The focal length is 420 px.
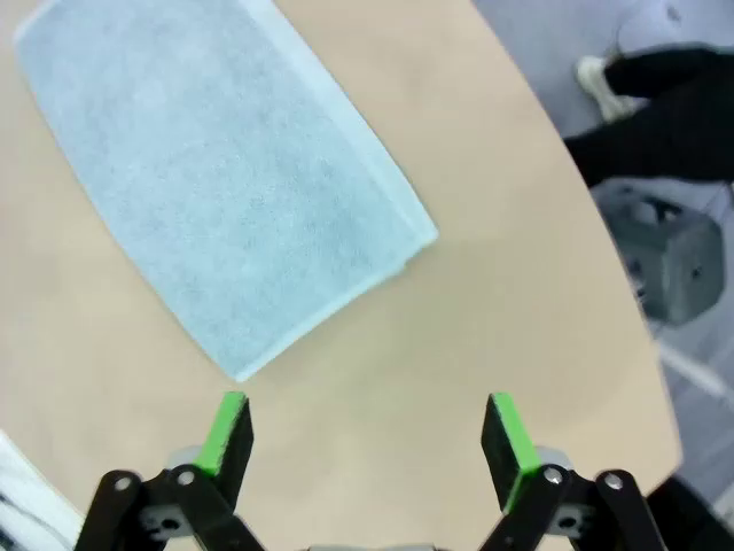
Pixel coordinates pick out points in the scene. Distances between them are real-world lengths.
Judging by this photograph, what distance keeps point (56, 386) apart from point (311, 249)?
27.0 centimetres

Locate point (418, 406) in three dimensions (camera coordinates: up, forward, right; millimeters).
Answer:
(-98, 320, 39)

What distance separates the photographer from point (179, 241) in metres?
0.272

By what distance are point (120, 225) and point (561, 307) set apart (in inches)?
13.54

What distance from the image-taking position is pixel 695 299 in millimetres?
845

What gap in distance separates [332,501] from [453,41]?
15.21 inches

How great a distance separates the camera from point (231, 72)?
0.804 feet

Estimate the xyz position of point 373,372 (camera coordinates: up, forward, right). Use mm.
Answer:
(-67, 309, 3)

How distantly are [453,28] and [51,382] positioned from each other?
44.2cm

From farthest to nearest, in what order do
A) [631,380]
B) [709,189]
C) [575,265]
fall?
[709,189] > [631,380] > [575,265]

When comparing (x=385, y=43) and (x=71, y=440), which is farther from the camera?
(x=71, y=440)

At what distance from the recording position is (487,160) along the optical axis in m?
0.275

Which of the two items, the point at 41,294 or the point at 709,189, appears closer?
the point at 41,294

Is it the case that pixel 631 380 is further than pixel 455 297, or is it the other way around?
pixel 631 380

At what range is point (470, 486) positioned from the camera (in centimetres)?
34.8

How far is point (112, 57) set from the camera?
0.231m

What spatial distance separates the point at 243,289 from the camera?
28.4 cm

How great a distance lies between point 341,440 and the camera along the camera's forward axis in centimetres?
32.3

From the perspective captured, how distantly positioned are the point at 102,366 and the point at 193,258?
0.131 meters

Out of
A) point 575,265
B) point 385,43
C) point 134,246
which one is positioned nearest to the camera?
point 385,43

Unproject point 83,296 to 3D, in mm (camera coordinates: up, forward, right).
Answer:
(-10, 275, -227)

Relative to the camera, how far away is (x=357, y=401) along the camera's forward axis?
1.030ft

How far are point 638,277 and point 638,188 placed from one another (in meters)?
0.457
